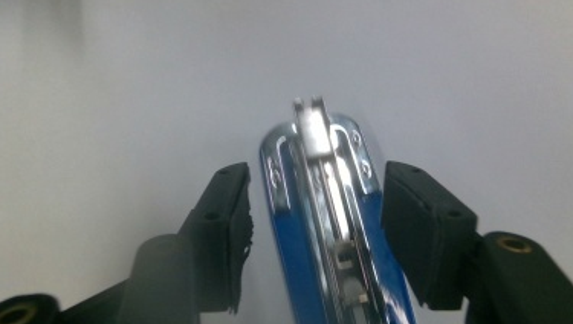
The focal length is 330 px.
Checking: how far is the stapler seen at x=330, y=245 from my camera right now?

approx. 5.3 inches

Camera-to-pixel x=537, y=115 range?

approx. 7.1 inches

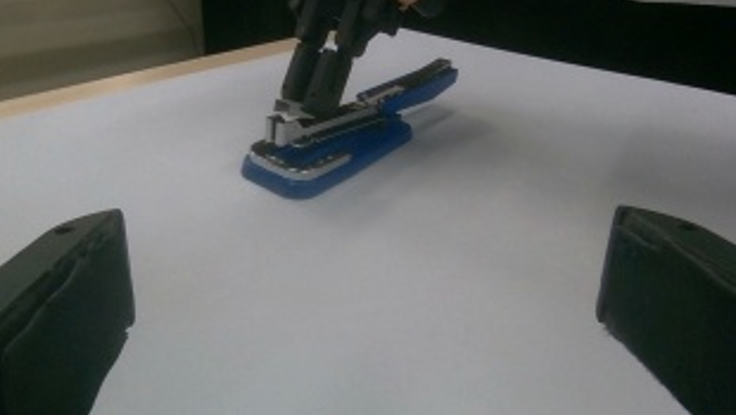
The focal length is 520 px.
Checking: how far is the blue stapler seen at x=345, y=131 from my camera right now?

approx. 13.3 inches

Camera-to-pixel x=464, y=84 range?

approx. 20.7 inches

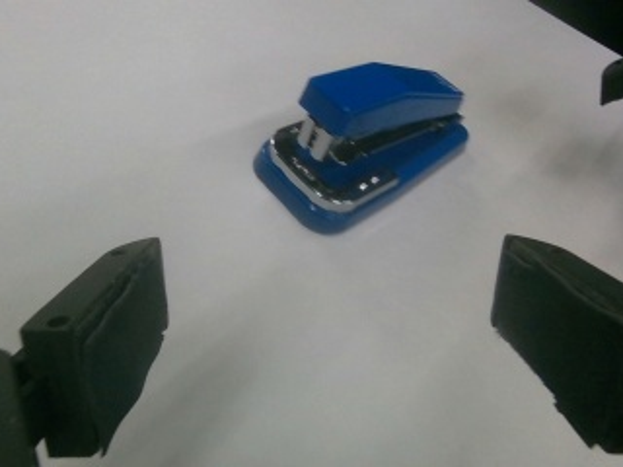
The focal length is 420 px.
Checking: how far is pixel x=618, y=111 from my camera right now?

approx. 14.5 inches

Camera-to-pixel x=530, y=203 range?

approx. 9.8 inches

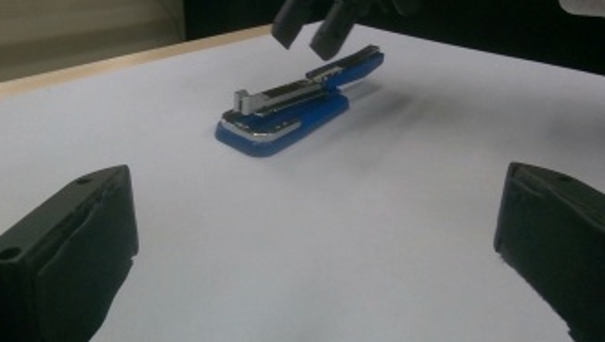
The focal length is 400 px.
Checking: how far is the stapler seen at x=291, y=110 from my camera right now?

approx. 12.9 inches

Camera-to-pixel x=262, y=68 range?

approx. 18.1 inches

